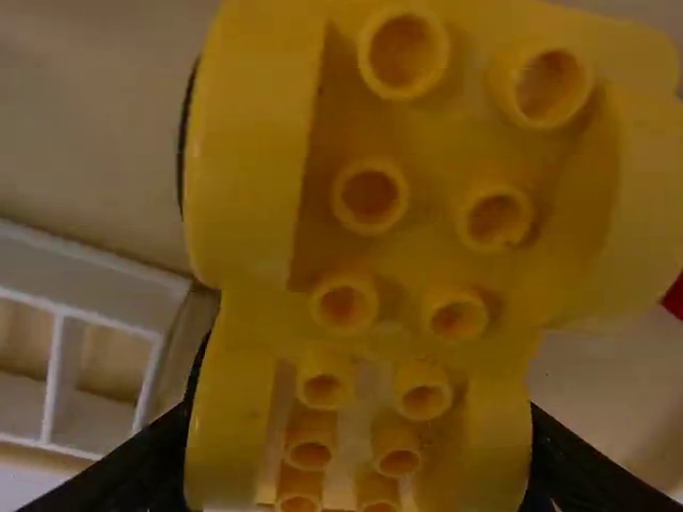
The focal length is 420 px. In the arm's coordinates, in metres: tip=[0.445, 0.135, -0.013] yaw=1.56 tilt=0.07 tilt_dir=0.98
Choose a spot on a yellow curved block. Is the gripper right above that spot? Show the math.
Yellow curved block: pixel (428, 181)
Spot straight below the gripper: (352, 411)
Offset right in the image ≈ 0.008 m
Offset up in the image ≈ 0.059 m
Image right, in the arm's axes = (cos(yaw), sin(yaw)) = (cos(1.56), sin(1.56)) = (0.011, 1.000)
Image up, in the arm's axes = (-sin(yaw), cos(yaw)) = (-1.000, 0.011)
Move = offset right × image right + offset up × image up = 0.008 × (0.011, 1.000) + 0.059 × (-1.000, 0.011) = (-0.059, 0.009) m
Goal = tip + move = (0.445, 0.135) + (-0.059, 0.009) = (0.386, 0.144) m
Length of the move = √((-0.059)² + 0.009²) = 0.060 m
Lined up (within 0.02 m)? 0.060 ≥ 0.02, so no
